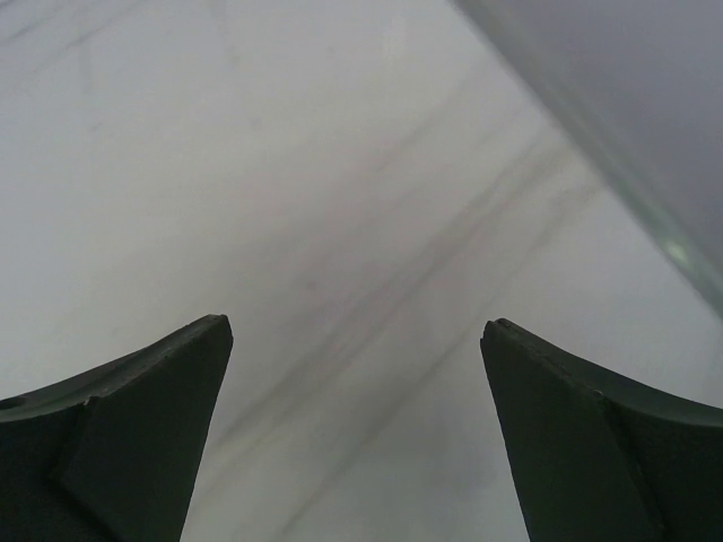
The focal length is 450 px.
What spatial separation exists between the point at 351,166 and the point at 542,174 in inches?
4.48

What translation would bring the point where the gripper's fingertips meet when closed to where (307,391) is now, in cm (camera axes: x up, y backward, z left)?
(-3.4, -4.8, 2.0)

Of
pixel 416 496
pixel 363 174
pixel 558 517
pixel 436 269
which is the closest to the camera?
pixel 558 517

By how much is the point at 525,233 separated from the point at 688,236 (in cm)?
8.9

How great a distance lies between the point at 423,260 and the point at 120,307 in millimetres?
150

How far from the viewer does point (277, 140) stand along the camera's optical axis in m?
0.264

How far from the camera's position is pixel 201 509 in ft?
0.571

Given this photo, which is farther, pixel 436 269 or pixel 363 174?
pixel 363 174

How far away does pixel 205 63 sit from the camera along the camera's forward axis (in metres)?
0.291

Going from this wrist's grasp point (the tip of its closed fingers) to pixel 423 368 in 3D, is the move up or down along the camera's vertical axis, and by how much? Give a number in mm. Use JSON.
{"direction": "down", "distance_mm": 26}

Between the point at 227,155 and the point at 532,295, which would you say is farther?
the point at 227,155

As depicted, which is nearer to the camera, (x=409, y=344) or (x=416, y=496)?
(x=416, y=496)

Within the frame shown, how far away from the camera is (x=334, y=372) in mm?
202

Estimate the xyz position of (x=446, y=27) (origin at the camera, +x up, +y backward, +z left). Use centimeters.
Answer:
(18.1, -32.4, -6.0)

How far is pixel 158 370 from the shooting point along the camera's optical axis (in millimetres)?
97

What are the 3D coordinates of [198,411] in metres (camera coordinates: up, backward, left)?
(-0.038, -0.120, 0.045)

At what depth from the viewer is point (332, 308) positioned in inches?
8.50

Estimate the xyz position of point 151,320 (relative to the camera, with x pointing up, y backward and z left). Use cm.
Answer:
(-2.2, -20.8, 10.0)

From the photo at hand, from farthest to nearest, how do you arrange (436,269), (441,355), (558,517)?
(436,269)
(441,355)
(558,517)

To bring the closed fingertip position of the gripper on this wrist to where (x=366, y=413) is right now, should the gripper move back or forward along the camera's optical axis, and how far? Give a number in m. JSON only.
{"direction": "forward", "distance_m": 0.045}

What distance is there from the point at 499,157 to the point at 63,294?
9.72 inches

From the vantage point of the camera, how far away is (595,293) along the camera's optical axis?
229 millimetres

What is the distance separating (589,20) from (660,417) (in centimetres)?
27.4

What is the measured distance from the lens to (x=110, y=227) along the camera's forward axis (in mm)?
230

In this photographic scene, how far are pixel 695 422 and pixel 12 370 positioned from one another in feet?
0.794

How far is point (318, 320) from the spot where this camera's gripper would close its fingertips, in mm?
66

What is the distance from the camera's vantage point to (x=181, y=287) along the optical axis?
0.217 m
